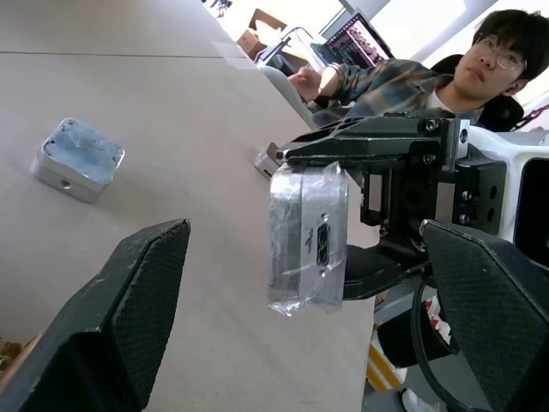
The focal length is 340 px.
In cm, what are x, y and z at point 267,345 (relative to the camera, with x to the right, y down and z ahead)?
(-0.5, 10.1, 25.0)

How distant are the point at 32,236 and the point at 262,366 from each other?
0.539ft

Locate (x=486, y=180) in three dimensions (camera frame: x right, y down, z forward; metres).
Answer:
(0.088, -0.011, 0.140)

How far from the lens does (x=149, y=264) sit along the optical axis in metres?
0.073

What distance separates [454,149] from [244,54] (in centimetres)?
57.0

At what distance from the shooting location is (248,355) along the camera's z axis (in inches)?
9.20

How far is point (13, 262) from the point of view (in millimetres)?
169

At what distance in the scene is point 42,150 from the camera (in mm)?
191

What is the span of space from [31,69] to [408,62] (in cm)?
101.2

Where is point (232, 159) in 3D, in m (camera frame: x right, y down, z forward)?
(-0.046, -0.054, 0.374)

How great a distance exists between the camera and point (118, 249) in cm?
7.8

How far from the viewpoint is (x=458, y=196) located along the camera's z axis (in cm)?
14.0

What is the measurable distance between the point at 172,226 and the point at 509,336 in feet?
0.261

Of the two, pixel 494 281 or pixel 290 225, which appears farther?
pixel 290 225

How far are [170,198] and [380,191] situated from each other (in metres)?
0.170

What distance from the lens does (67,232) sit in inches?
7.81

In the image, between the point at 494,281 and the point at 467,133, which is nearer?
the point at 494,281

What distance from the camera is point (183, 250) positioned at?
0.096 meters

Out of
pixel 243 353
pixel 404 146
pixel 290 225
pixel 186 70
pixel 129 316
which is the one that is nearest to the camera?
pixel 129 316

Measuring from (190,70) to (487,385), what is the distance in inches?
17.40

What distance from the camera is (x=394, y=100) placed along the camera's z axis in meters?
0.972

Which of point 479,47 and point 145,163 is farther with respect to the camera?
point 479,47

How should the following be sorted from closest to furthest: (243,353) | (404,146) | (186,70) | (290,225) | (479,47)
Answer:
(290,225) → (404,146) → (243,353) → (186,70) → (479,47)
